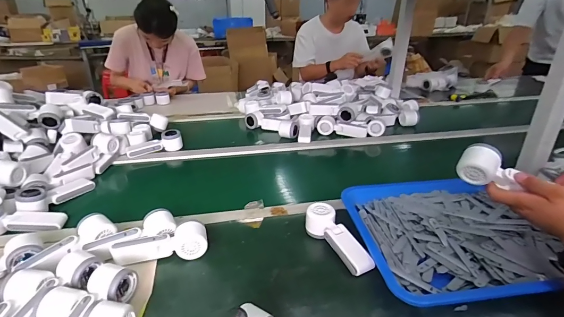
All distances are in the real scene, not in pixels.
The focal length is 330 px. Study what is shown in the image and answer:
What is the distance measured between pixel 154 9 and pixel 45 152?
0.776 metres

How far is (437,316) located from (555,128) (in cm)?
53.4

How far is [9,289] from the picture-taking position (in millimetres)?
478

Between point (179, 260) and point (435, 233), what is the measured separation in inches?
19.34

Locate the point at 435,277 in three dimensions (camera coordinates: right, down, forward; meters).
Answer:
(0.260, 0.203, 0.568)

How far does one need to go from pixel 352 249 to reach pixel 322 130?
2.033 feet

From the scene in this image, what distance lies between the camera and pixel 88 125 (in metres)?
0.988

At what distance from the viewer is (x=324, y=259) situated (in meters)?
0.619

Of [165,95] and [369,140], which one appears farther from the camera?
[165,95]

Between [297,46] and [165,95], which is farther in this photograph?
[297,46]

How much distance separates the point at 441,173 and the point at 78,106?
4.295ft

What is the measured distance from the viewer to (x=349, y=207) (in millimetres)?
695

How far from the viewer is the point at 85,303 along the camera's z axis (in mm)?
459

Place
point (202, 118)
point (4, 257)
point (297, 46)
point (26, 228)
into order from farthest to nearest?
point (297, 46) → point (202, 118) → point (26, 228) → point (4, 257)

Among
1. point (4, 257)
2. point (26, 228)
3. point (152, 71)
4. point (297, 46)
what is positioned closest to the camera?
point (4, 257)

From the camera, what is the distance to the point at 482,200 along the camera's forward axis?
29.26 inches

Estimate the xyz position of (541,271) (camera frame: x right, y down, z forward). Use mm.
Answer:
(445, 194, 582)

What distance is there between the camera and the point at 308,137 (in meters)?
1.080

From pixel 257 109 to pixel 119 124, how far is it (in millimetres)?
485

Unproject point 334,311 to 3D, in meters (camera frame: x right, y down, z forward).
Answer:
(0.081, 0.242, 0.517)

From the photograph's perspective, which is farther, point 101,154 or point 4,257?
point 101,154

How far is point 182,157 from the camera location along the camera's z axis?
40.04 inches

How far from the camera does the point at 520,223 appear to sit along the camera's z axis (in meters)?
0.659
